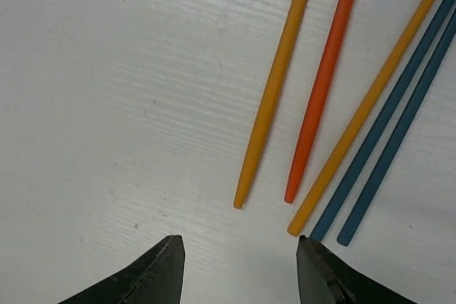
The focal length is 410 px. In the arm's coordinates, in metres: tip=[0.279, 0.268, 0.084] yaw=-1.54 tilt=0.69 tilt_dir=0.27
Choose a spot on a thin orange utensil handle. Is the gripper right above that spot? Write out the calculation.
Thin orange utensil handle: at (307, 143)
Going straight down, the gripper lands at: (268, 200)
Offset right in the image ≈ 0.021 m
Offset up in the image ≈ 0.031 m
Image right, in the arm's axes = (cos(yaw), sin(yaw)) = (cos(-1.54), sin(-1.54)) = (0.031, -1.000)
Image up, in the arm's axes = (-sin(yaw), cos(yaw)) = (1.000, 0.031)
Move = offset right · image right + offset up · image up = 0.021 · (0.031, -1.000) + 0.031 · (1.000, 0.031) = (0.032, -0.020) m
New position = tip + move = (0.279, 0.268) + (0.032, -0.020) = (0.311, 0.248) m
Distance to move = √(0.032² + (-0.020)²) = 0.038 m
Lined up (within 0.02 m)? 0.038 ≥ 0.02, so no
